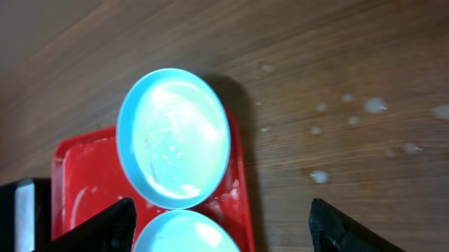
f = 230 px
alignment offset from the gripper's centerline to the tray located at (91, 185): 0.237 metres to the left; 0.196 metres down
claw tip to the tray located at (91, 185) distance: 0.397 metres
